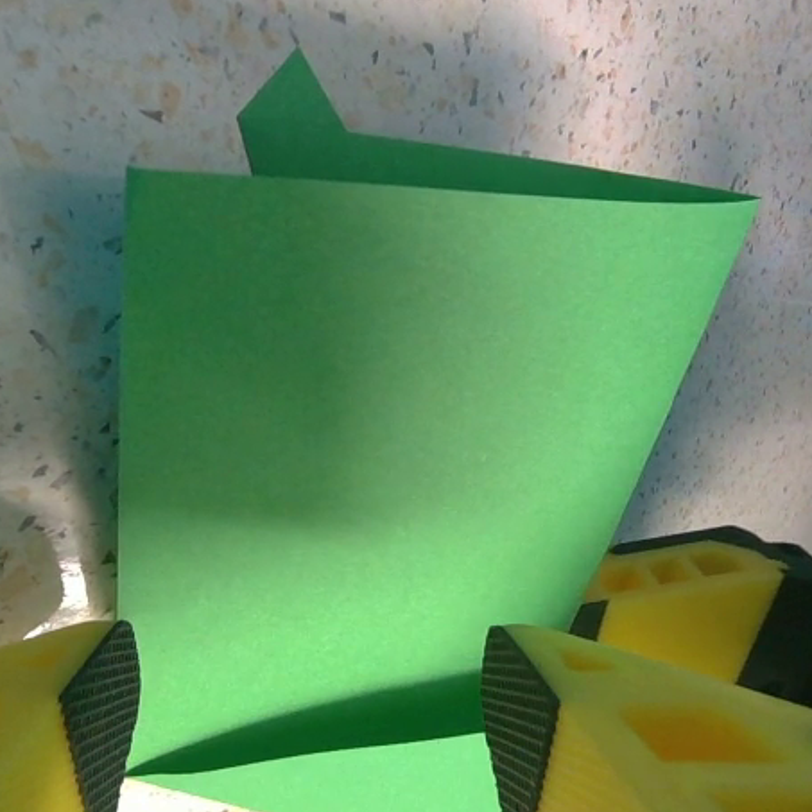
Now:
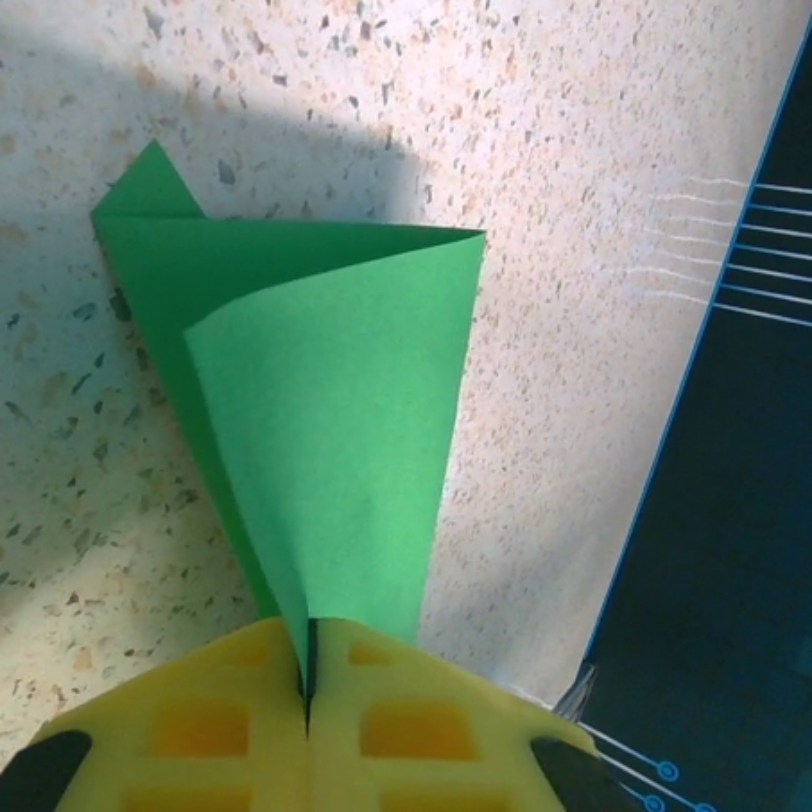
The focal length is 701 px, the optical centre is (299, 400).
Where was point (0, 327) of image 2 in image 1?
[23, 249]
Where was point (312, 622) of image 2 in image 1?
on the gripper
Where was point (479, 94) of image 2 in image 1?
[587, 53]
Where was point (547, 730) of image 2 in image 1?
on the gripper
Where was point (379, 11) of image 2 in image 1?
out of view
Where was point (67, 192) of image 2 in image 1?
[95, 115]
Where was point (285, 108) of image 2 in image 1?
[346, 48]
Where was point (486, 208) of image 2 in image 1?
hidden
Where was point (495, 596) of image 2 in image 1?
hidden
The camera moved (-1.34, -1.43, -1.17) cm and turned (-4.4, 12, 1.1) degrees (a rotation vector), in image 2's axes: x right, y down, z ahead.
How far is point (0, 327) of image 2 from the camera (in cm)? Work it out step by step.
Match in image 1: (23, 249)
Lens distortion: small
Without the rotation = (23, 249) rotated by (4.4, -12, -1.1) degrees = (-177, 178)
Shift in x = -177 - 0 = -177 px
Pixels from centre = -177 - 299 = -476 px
Depth = (focal length * move right - pixels from centre * move ahead) / shift = (701 * (-1.34) - (-476) * (-1.17)) / (-177) = (-939.34 - 556.92) / (-177) = -1496.26 / (-177) = 8.5 cm
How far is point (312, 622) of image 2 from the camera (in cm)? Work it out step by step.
Match in image 1: it moves with the camera, so can't triangulate
Depth by eye ~ 8.7 cm
